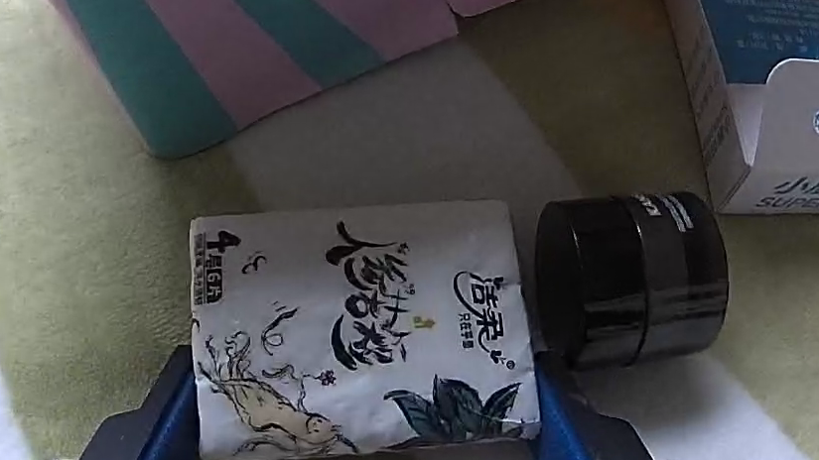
Q1. Looking from the camera, where would a wedge on the black jar stop it from drifting sideways into the wrapped toilet-paper roll, right or left?
A1. left

Q2. In a horizontally flipped print of this photo, which half, left or right, should you tell a friend to check for the black jar?
A2. left

